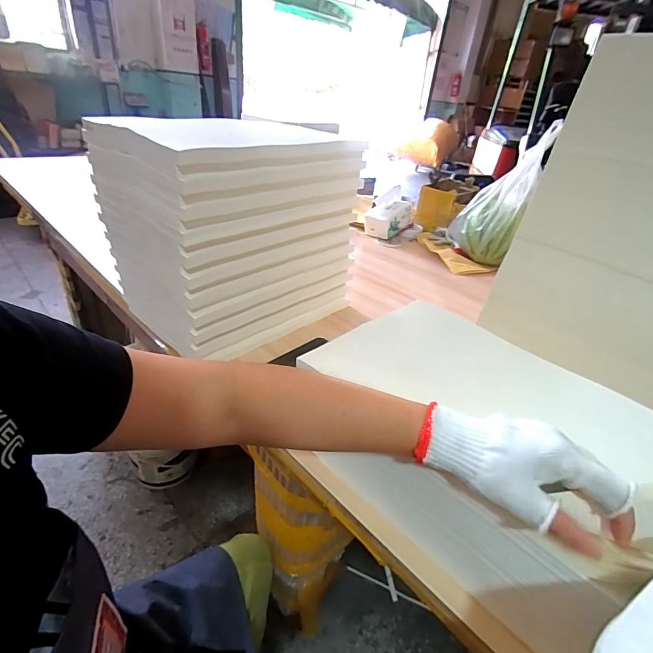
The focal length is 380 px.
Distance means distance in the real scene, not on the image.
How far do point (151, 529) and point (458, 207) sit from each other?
142.7cm

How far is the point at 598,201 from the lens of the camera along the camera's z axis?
0.50 metres

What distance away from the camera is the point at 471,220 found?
3.643 ft

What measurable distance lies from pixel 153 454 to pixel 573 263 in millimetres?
1210

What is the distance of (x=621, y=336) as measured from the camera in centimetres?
54.7

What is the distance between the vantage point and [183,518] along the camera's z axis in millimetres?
1236

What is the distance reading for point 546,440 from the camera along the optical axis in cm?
29.2

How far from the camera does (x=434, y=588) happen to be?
37.3cm

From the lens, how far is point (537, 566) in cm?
30.6

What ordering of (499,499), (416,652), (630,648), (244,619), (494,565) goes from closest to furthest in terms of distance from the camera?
(630,648), (499,499), (494,565), (244,619), (416,652)

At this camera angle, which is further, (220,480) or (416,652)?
(220,480)

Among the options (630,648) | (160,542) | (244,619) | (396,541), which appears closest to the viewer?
(630,648)

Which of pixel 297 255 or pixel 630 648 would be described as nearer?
pixel 630 648

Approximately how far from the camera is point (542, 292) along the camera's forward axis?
596mm

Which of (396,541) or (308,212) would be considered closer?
(396,541)

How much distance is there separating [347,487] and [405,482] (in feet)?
0.30

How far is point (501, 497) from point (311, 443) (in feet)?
0.54

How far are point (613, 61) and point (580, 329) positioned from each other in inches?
13.69

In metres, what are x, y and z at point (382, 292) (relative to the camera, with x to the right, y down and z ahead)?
(0.139, -0.084, 0.936)

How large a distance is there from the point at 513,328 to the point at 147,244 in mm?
607

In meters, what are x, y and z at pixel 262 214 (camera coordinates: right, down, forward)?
(-0.096, -0.168, 0.566)

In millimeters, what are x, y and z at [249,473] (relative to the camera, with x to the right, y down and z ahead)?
(-267, 507, 1303)

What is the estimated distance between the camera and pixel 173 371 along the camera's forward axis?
332 millimetres
